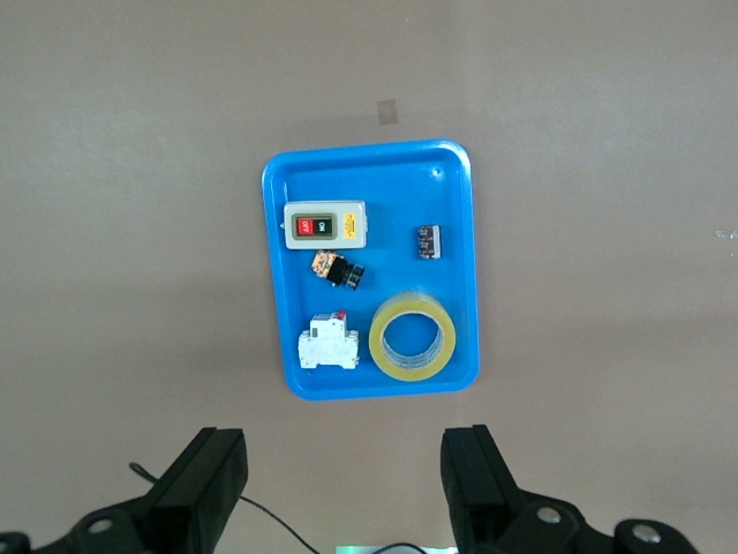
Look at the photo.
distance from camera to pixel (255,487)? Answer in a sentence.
Pixel (255,487) sits 68.2 cm from the camera.
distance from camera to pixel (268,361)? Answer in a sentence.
Pixel (268,361) sits 64.3 cm from the camera.
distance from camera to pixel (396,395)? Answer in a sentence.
Pixel (396,395) sits 61.7 cm from the camera.
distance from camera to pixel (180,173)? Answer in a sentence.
Pixel (180,173) sits 59.5 cm from the camera.
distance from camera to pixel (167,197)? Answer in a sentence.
Pixel (167,197) sits 60.2 cm from the camera.
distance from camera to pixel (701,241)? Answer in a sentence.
Pixel (701,241) sits 59.4 cm from the camera.
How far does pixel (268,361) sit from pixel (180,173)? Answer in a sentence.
Measured in 3D, the distance from pixel (180,173) to pixel (268,361) is 28.5 cm.
